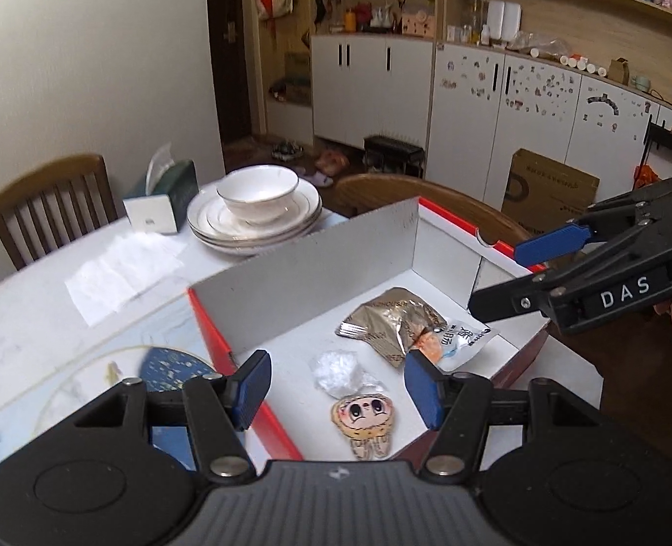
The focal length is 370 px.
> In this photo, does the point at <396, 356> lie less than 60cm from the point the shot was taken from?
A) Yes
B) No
A
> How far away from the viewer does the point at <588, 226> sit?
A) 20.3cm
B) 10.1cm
A
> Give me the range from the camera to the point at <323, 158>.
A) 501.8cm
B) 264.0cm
B
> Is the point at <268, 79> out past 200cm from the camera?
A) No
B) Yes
B
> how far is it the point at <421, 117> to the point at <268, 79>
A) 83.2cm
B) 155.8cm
B
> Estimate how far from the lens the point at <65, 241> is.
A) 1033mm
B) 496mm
A
